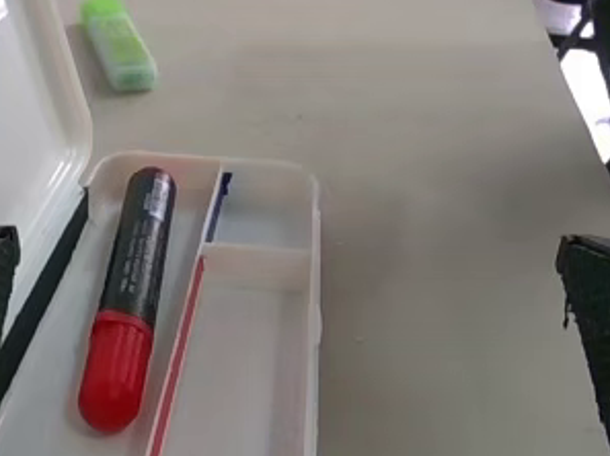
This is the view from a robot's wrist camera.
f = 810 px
### What's the slim black-barrelled red marker's width? Use cm. Return JSON.
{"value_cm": 1.6}

### Please tell me the depth of the thin blue pen at pixel [220, 200] as seen from the camera. Use cm. Return JSON.
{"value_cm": 30.5}

### how far between the thin blue pen at pixel [220, 200] and the thin red pen at pixel [163, 430]
Use cm. Return JSON.
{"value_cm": 11.3}

